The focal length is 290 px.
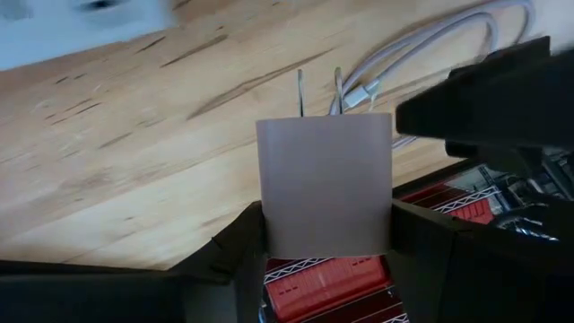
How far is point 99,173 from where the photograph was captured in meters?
0.20

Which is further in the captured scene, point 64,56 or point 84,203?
point 84,203

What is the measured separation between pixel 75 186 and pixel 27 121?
7.1cm

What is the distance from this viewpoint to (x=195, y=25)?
13.3cm

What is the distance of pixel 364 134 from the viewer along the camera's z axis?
0.271 feet

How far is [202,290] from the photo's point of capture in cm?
4.4

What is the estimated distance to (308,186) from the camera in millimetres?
83

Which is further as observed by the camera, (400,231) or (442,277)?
(400,231)

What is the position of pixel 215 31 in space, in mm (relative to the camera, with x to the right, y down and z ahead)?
(-34, -63, 140)

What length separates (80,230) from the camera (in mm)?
253

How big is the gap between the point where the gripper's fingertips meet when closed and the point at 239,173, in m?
0.19

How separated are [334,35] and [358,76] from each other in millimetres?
54

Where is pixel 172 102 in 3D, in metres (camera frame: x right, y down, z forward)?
(-0.066, -0.035, 0.168)

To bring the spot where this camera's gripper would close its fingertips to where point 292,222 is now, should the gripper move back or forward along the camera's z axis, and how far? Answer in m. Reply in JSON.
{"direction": "back", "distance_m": 0.025}

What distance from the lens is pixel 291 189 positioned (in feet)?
0.27

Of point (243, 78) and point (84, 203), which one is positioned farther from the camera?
point (84, 203)

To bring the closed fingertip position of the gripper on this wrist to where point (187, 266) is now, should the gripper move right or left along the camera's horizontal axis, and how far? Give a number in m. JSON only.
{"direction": "left", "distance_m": 0.031}

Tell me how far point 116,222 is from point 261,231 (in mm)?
237

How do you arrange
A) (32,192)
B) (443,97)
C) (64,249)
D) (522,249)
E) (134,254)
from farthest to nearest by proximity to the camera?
(134,254), (64,249), (32,192), (443,97), (522,249)

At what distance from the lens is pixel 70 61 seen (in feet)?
0.40

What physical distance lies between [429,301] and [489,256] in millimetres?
21

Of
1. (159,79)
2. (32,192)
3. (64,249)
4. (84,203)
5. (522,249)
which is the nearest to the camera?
(522,249)

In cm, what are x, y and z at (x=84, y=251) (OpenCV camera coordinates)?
(-20.5, 9.0, 29.3)

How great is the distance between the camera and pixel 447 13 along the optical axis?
0.20 metres

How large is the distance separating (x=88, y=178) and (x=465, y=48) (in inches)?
12.45

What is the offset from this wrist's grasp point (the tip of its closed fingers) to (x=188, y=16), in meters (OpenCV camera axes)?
(-0.054, -0.083, 0.018)

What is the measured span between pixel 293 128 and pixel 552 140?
7.7 centimetres
